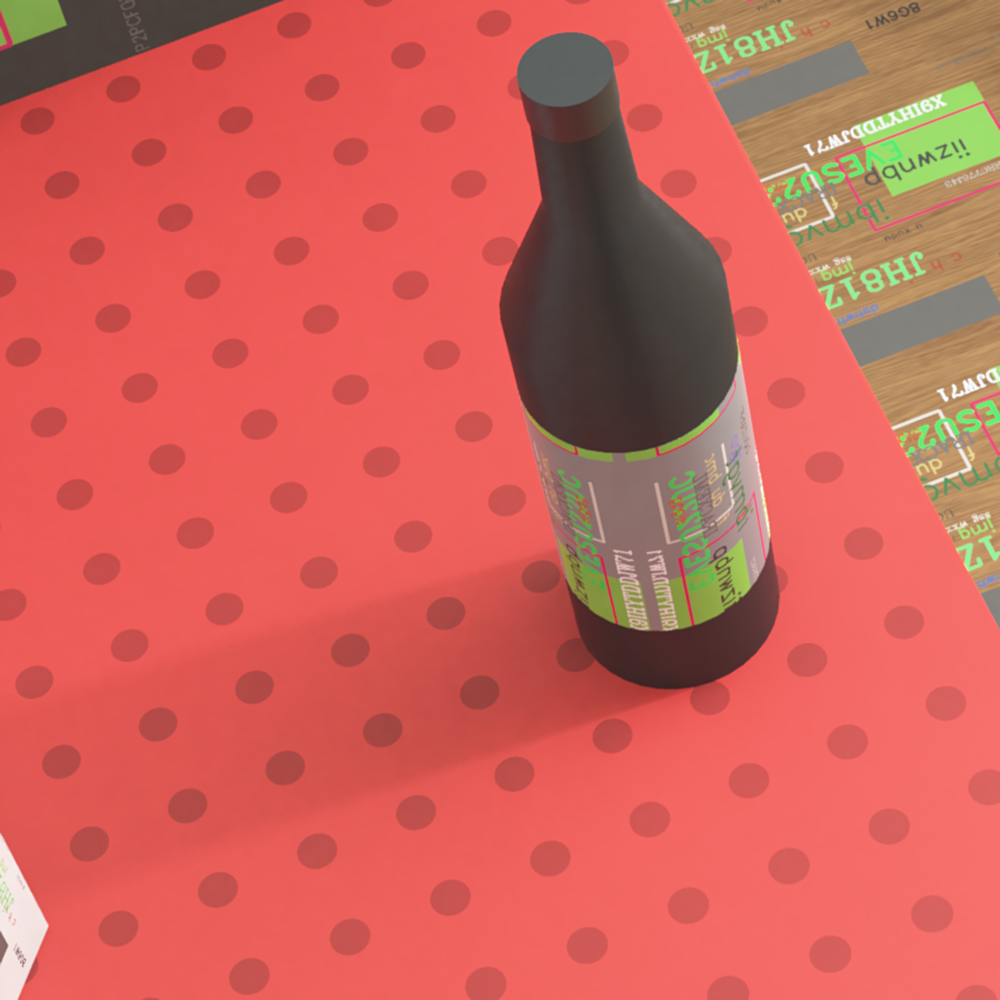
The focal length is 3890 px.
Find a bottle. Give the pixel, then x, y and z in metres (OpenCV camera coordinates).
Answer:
[633, 395], at (0.043, -0.034, 1.266)

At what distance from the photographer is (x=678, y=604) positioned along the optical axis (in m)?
1.368

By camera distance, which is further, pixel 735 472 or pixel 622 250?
pixel 735 472

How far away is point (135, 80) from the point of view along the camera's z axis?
1.623 metres

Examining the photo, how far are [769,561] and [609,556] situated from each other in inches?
3.07

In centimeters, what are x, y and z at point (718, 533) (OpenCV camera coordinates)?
(7.6, 1.2, 134.5)

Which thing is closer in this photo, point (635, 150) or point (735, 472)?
point (735, 472)

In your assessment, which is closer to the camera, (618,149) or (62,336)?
(618,149)

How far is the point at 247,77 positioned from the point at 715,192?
0.690ft

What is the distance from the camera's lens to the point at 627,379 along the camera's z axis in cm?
126.0

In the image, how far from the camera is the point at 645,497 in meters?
1.313

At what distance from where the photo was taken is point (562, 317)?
1253 mm

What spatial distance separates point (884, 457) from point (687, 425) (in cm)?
18.7

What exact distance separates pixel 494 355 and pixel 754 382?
103mm

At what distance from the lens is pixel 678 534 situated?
133.4cm

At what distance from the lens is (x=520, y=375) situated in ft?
4.226

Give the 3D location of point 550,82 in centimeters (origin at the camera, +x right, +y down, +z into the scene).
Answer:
(1.5, -12.7, 118.8)

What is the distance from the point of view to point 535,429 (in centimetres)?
131.1
